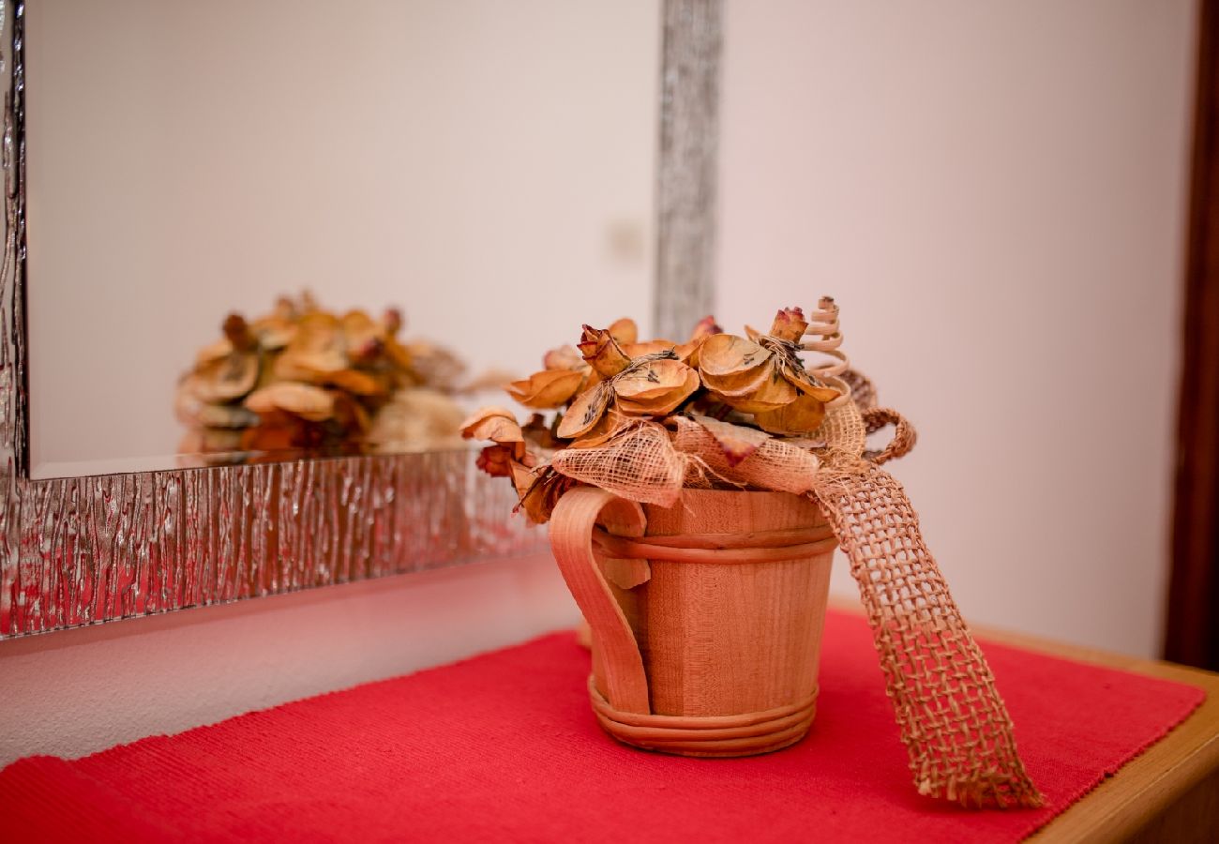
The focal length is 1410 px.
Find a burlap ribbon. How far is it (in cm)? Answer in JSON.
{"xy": [919, 625], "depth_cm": 59.4}
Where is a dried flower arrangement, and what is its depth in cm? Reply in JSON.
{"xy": [744, 444], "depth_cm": 58.7}
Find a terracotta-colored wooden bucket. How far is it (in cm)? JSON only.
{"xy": [699, 616], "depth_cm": 61.5}
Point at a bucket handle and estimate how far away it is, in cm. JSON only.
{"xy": [596, 587], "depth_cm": 59.7}
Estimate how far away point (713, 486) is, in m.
0.619
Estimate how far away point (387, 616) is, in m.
0.777
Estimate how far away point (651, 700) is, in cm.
63.2
